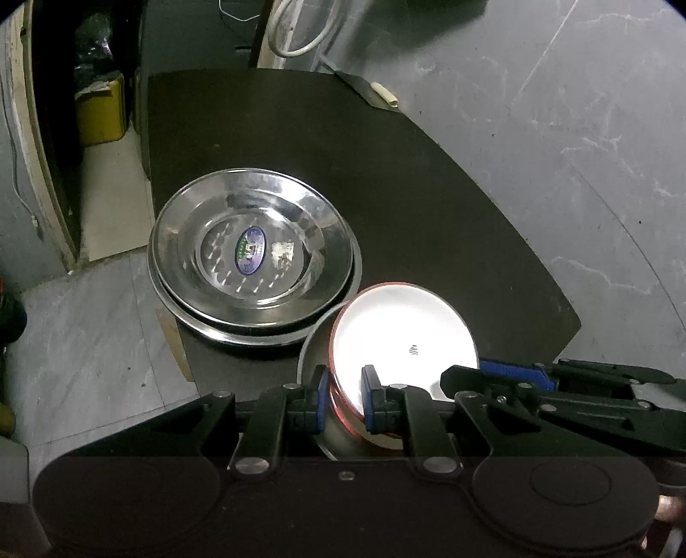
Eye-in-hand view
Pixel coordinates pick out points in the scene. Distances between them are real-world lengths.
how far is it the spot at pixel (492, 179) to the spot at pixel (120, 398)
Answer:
about 107.8 centimeters
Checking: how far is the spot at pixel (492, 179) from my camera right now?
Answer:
about 47.1 centimeters
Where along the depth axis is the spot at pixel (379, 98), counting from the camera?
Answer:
about 57.9 centimeters
